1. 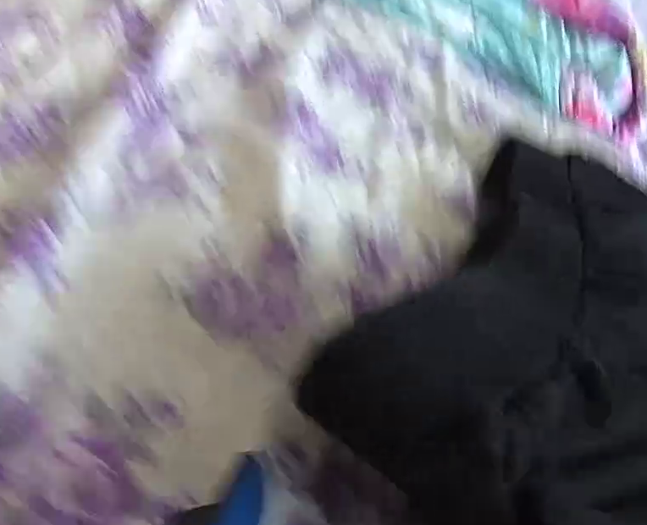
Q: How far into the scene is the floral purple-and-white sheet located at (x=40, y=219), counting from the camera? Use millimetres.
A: Depth: 157 millimeters.
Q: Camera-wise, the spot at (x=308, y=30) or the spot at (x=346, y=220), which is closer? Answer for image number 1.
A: The spot at (x=346, y=220), by the look of it.
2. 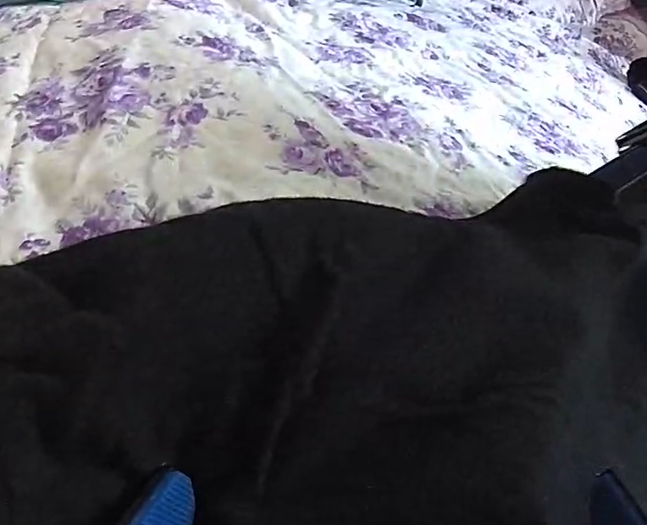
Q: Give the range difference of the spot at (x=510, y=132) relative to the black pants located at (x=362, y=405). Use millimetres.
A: It's 221 millimeters deeper.
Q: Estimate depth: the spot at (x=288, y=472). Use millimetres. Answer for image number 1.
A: Estimated at 128 millimeters.
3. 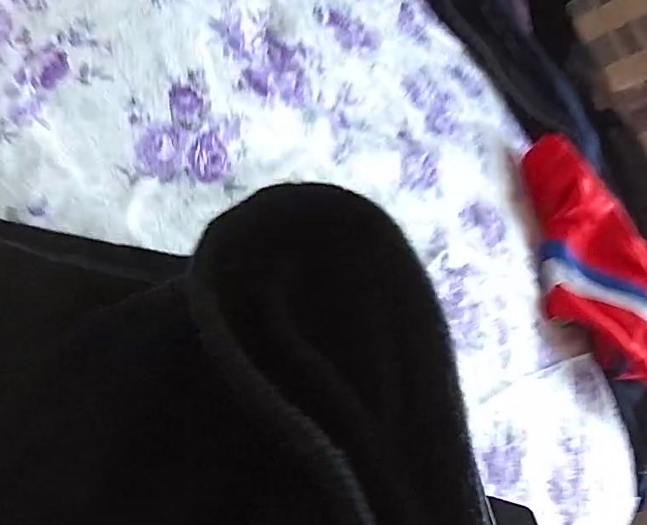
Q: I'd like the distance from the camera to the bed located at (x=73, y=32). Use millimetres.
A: Roughly 170 millimeters.
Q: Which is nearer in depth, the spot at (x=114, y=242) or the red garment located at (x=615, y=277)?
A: The spot at (x=114, y=242).
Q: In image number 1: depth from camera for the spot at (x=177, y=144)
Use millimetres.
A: About 205 millimeters.
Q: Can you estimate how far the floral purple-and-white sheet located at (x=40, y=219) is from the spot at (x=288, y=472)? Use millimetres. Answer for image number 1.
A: Roughly 115 millimeters in a straight line.
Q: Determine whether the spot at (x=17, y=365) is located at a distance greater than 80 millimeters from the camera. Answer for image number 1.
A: Yes.
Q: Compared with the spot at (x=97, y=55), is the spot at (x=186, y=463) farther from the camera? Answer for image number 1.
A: No.
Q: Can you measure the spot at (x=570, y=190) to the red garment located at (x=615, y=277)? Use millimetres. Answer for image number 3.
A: About 87 millimeters, straight-line.
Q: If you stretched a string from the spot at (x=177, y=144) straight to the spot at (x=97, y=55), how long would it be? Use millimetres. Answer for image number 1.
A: Looks like 81 millimeters.
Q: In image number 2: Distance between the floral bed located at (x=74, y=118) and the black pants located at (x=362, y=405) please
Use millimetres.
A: About 171 millimeters apart.
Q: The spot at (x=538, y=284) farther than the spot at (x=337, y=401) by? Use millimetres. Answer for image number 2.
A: Around 52 millimeters deeper.
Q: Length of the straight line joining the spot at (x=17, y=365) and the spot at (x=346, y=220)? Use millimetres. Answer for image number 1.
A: Estimated: 134 millimeters.
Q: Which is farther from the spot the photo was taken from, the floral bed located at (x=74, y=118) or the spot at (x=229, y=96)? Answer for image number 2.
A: The spot at (x=229, y=96), it's more distant.
